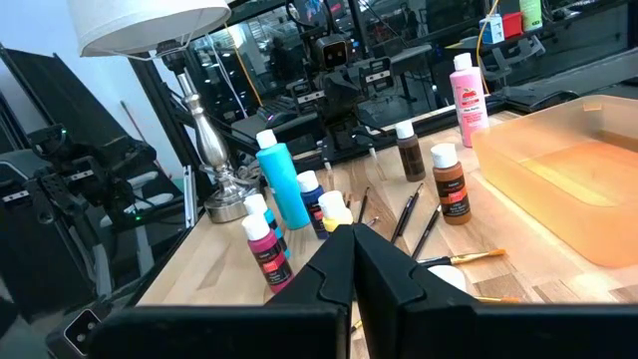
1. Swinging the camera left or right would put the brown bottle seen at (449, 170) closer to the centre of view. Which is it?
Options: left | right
right
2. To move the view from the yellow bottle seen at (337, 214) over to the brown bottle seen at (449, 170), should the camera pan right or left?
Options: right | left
right
